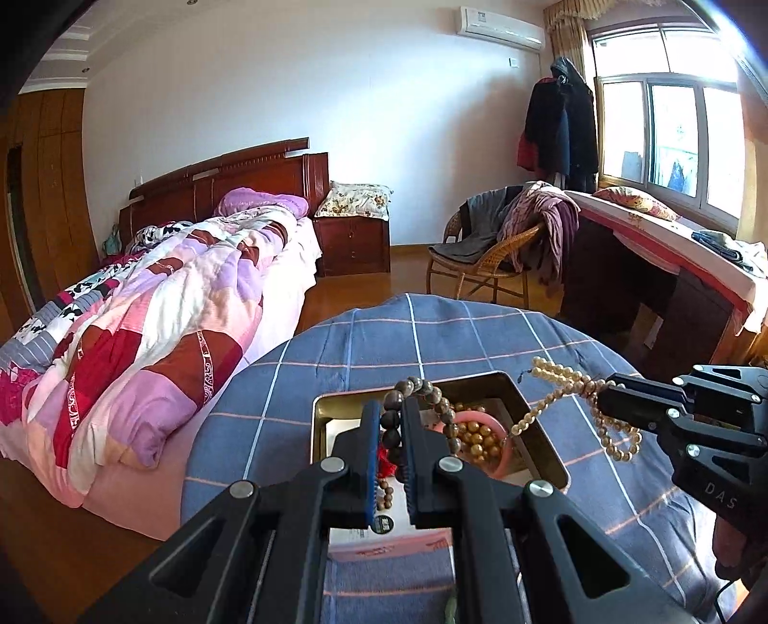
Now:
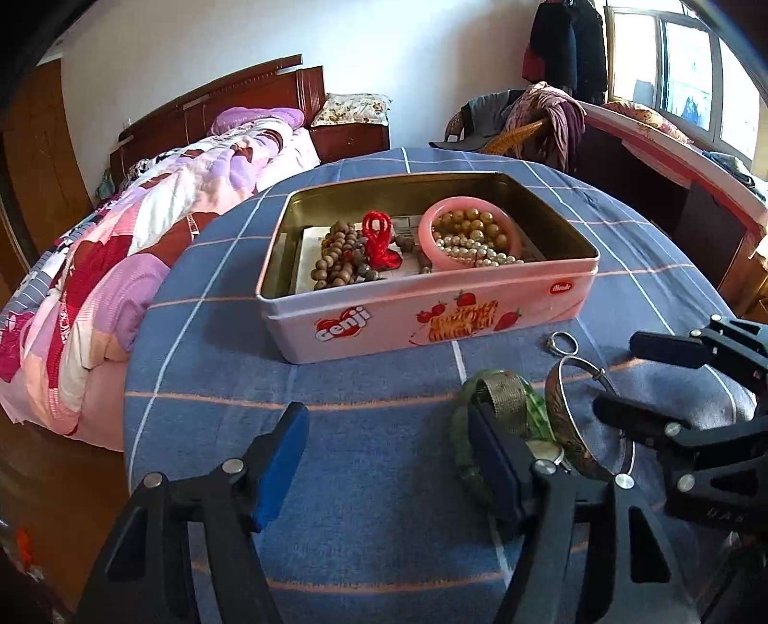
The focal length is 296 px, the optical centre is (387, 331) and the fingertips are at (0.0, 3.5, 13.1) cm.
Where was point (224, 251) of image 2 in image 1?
[252, 433]
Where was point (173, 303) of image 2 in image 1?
[213, 483]
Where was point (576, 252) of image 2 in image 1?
[552, 469]
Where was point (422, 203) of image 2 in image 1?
[430, 400]
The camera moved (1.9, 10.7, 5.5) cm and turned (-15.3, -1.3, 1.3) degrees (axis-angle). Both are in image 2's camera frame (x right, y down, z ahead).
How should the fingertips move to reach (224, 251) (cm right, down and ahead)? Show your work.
Same point in image 1: (252, 433)
Lens distortion: too large to triangulate
Depth ≈ 24.1 cm
Right of the camera ≈ -15.3 cm
Down from the camera ≈ -7.5 cm
Offset = (right, down, depth) - fingertips = (-15.3, -7.5, 24.1) - (0.0, 3.5, 13.1) = (-15.3, -11.0, 11.0) cm
Would closing now pinch that exact spot? no
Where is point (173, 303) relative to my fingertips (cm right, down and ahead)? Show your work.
Same point in image 1: (213, 483)
Lens distortion: too large to triangulate
Depth ≈ 19.6 cm
Right of the camera ≈ -17.7 cm
Down from the camera ≈ -2.3 cm
Offset = (right, down, depth) - fingertips = (-17.7, -2.3, 19.6) - (0.0, 3.5, 13.1) = (-17.7, -5.8, 6.5) cm
Would closing now pinch that exact spot? no
